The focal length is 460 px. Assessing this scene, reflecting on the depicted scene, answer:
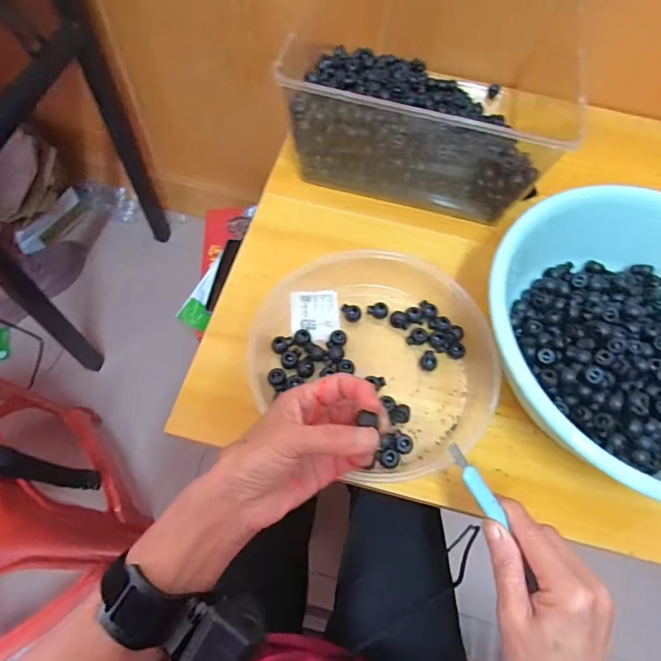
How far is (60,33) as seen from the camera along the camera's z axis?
66.3 centimetres

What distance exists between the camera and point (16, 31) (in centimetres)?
60.9

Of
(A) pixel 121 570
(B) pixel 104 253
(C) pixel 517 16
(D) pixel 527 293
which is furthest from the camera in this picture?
(B) pixel 104 253

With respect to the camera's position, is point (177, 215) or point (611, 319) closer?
point (611, 319)

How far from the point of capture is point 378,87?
55.7 cm

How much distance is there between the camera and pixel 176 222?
1140 mm

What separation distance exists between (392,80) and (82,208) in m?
0.880

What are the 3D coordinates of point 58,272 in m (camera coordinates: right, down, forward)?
(-0.611, -0.130, 1.039)

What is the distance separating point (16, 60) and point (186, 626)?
0.713 meters

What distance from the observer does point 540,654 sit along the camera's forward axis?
0.898 ft

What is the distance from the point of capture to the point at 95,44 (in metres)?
0.761

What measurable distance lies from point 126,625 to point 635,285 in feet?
1.798

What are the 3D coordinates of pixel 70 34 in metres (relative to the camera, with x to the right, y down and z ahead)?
(-0.387, -0.440, 0.688)

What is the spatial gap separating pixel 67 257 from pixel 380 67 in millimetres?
841

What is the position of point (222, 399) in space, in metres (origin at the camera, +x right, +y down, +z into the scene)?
(-0.108, 0.069, 0.462)

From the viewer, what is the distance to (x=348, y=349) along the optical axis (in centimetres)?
46.4

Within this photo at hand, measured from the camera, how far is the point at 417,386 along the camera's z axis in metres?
0.456

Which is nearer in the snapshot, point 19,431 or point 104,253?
point 19,431

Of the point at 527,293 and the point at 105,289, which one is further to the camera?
the point at 105,289

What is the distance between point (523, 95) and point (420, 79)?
0.149m

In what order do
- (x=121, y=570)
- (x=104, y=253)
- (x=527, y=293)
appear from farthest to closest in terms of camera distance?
(x=104, y=253) > (x=527, y=293) > (x=121, y=570)

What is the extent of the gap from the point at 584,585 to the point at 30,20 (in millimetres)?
860

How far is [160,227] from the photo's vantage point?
1120 millimetres
